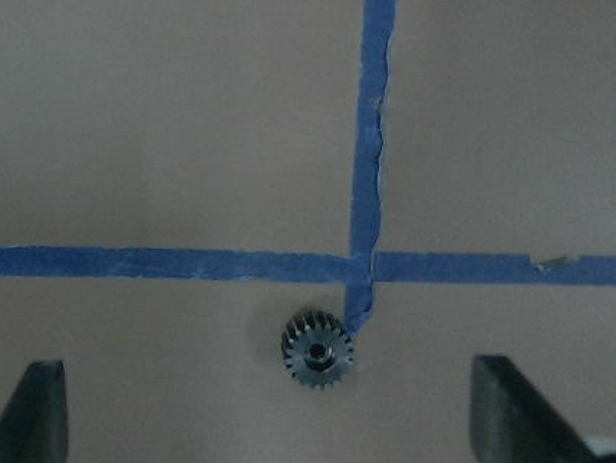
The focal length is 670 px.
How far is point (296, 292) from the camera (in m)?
0.21
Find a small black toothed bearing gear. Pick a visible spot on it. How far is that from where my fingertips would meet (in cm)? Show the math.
Where the fingertips would meet: at (263, 372), depth ≈ 16.0 cm
Small black toothed bearing gear: at (318, 353), depth ≈ 21.1 cm
Ahead = object depth - fingertip depth = 21.1 - 16.0 = 5.1 cm
Right of the fingertips ≈ 2.1 cm
Down from the fingertips ≈ 1.2 cm
Distance = sqrt(ahead^2 + right^2 + down^2) = sqrt(5.1^2 + 2.1^2 + 1.2^2) = 5.6 cm
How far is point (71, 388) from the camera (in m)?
0.21
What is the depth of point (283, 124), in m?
0.21
